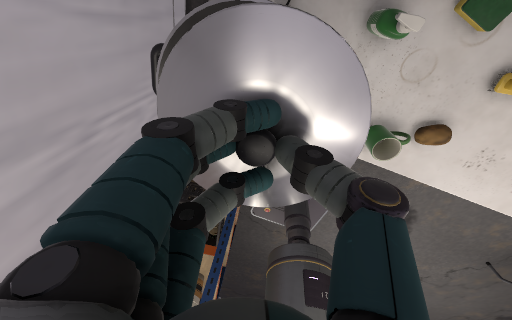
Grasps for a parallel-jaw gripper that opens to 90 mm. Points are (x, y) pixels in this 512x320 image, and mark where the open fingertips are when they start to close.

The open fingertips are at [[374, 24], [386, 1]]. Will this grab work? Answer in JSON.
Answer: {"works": false, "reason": "misses"}

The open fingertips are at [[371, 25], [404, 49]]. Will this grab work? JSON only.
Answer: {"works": false, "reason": "misses"}

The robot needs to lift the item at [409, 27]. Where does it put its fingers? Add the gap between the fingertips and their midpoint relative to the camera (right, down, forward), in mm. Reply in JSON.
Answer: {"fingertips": [[394, 33], [411, 7]], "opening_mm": 44, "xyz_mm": [285, -269, 390]}

